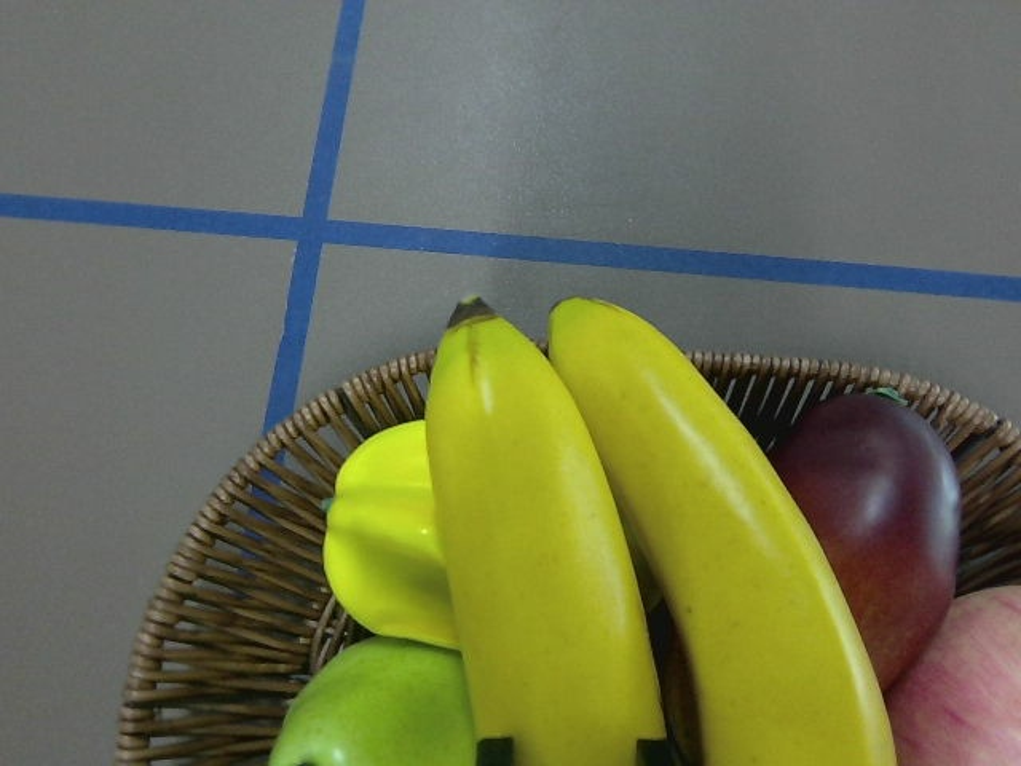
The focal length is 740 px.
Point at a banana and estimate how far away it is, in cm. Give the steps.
Pixel: (788, 694)
Endpoints: (650, 562), (795, 507)
Apparent size = √((795 − 650)² + (562 − 507)²) = 155 px
Physical size ≈ 2.9 cm
Distance from the camera = focal length × physical size / apparent size = 740 × 2.9 / 155 = 13.8 cm
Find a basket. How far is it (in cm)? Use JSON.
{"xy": [243, 621], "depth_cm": 24.5}
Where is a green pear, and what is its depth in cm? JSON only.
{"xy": [388, 702], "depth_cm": 16.9}
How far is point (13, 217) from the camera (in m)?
0.298
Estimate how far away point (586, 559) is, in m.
0.133
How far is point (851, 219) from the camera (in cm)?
29.2
